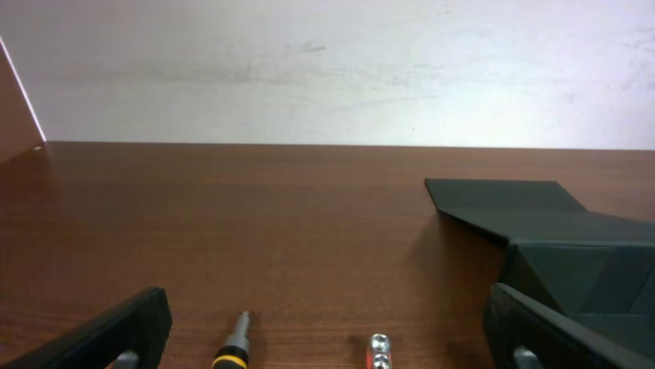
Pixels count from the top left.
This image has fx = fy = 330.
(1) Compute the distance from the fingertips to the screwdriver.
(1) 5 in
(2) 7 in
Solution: 2
